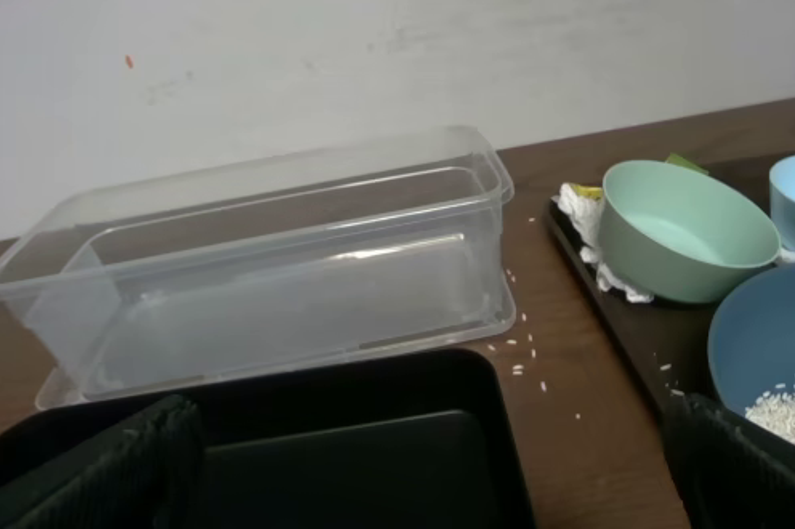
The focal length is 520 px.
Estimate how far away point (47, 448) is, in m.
0.287
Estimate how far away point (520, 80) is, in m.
0.583
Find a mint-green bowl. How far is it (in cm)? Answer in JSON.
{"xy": [670, 223], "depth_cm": 39.9}
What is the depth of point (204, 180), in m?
0.402
